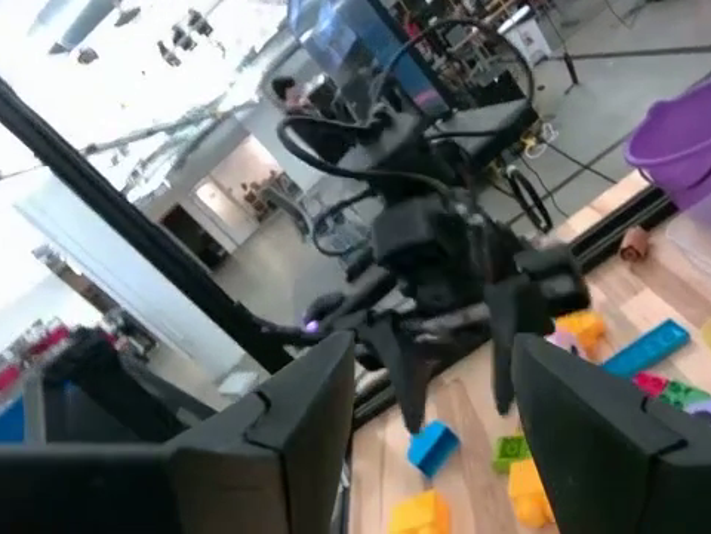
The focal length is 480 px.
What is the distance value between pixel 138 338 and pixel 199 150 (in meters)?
1.794

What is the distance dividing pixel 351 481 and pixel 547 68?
493.1 cm

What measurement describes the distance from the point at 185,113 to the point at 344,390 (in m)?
4.538

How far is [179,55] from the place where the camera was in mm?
4034

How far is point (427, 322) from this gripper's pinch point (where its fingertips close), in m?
0.244

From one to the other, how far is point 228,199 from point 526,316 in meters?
4.773

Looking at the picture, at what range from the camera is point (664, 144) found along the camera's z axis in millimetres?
603

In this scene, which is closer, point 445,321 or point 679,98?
point 445,321

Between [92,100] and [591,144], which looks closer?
[591,144]

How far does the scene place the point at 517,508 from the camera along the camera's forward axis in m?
0.454

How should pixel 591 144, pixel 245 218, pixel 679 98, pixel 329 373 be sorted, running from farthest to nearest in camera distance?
pixel 245 218
pixel 591 144
pixel 679 98
pixel 329 373

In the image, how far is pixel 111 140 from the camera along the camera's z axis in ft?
13.108

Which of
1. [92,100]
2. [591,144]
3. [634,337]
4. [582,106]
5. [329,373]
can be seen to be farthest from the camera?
[92,100]

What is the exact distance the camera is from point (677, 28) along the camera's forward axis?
136.29 inches

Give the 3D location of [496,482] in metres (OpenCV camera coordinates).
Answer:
(0.158, 0.240, 0.522)

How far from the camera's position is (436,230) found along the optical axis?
0.308 meters

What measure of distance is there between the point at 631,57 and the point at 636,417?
4.454 metres

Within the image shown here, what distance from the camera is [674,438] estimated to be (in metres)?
0.058

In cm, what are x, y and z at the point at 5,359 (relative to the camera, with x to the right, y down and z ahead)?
(-300.7, 79.9, 435.1)

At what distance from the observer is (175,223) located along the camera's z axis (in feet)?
15.721

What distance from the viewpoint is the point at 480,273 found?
32.2 centimetres

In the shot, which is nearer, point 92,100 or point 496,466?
point 496,466

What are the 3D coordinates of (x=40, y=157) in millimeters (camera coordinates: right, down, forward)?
(-395, -137, 634)

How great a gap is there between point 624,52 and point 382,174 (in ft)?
14.790

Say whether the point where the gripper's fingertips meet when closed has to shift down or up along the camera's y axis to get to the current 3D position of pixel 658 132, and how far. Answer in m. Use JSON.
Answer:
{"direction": "up", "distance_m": 0.196}

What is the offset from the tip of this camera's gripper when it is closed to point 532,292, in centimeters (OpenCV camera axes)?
(9.5, -0.3, 19.3)

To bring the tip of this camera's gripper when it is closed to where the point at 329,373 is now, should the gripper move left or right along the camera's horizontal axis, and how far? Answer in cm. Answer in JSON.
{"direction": "left", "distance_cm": 2.3}
